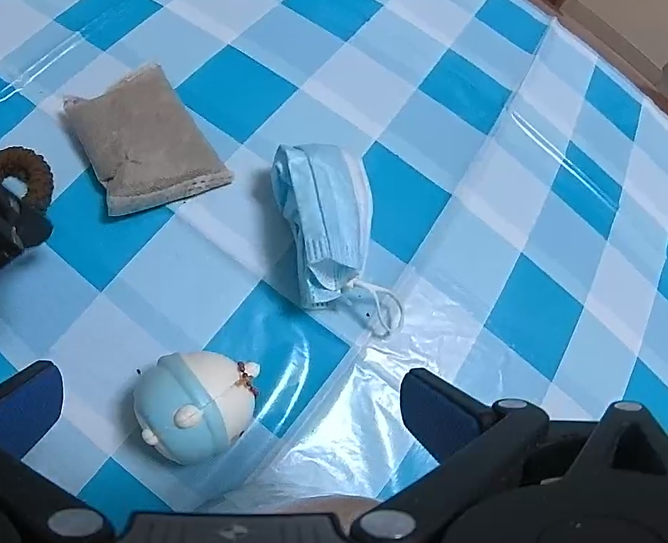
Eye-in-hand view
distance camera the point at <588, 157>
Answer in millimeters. 344
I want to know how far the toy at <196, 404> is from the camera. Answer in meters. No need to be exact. 0.19
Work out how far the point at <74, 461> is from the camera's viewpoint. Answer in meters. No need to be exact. 0.21
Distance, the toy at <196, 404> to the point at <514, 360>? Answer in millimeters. 174
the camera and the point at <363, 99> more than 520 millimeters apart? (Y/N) N
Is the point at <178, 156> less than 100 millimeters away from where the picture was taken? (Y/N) N
